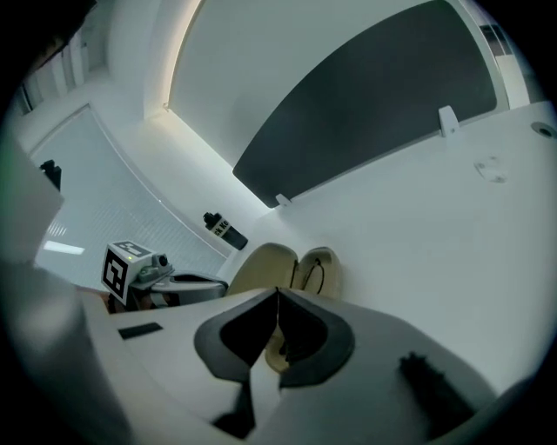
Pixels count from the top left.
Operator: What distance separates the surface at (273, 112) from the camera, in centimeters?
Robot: around 27.2 cm
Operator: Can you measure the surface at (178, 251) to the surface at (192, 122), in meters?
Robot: around 0.732 m
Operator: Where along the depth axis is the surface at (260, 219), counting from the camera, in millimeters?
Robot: around 675 mm
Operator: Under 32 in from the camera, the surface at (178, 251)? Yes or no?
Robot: yes
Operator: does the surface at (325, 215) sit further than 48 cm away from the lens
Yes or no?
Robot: no
